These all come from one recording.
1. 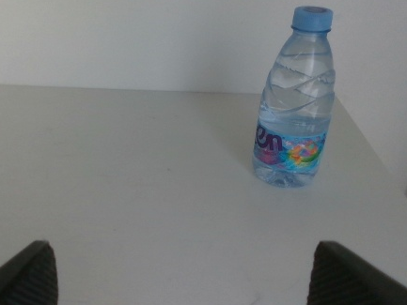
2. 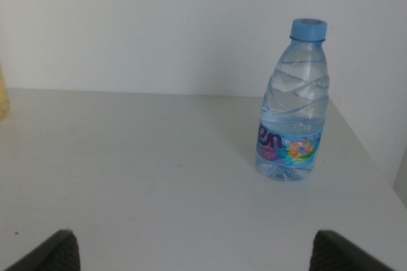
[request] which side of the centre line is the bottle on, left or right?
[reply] Right.
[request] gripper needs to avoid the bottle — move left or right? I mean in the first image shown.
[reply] Left.
